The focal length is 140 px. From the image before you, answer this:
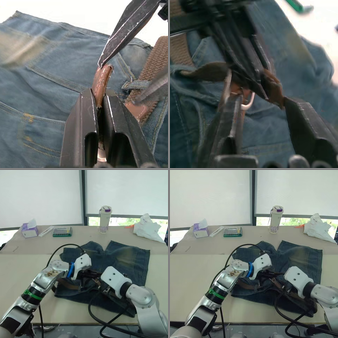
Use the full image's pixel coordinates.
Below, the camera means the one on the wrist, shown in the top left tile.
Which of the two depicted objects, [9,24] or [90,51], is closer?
[90,51]

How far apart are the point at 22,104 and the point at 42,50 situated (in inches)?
5.41

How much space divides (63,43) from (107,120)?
0.266 m

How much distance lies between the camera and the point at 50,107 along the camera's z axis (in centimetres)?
20.3

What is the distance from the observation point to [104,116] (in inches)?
2.84

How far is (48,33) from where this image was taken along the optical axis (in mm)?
333

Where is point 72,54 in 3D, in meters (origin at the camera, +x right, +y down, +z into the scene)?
(-0.023, -0.060, 0.279)

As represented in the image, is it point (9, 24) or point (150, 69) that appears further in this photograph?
point (9, 24)

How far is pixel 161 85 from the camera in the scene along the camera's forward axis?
0.083m

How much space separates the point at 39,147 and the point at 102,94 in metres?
0.129

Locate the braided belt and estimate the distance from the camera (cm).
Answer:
(158, 59), 20.9 cm

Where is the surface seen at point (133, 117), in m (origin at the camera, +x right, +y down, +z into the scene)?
(0.025, 0.017, 0.070)

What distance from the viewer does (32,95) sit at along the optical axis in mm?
220

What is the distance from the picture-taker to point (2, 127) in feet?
0.608

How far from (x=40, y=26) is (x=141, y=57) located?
0.870 ft

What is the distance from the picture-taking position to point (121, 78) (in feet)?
0.733

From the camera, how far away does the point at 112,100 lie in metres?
0.074

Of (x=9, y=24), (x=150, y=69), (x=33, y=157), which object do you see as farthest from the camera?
(x=9, y=24)
